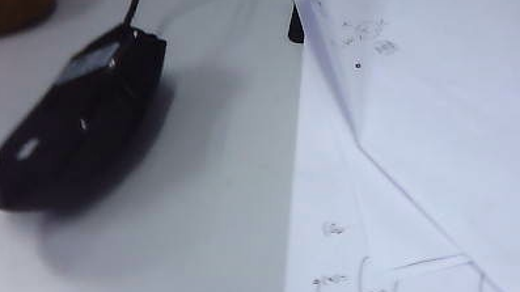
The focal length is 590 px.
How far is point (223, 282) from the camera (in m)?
0.249
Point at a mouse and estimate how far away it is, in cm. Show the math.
Pixel: (79, 128)
Edges: (12, 210), (153, 34)
Size in the image = sqrt((153 - 12)^2 + (210 - 34)^2) = 226 px
True size: about 10.9 cm
Distance = focal length * true size / size in the image = 590 * 10.9 / 226 = 28.5 cm
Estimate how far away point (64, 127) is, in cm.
26.8
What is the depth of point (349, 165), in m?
0.287
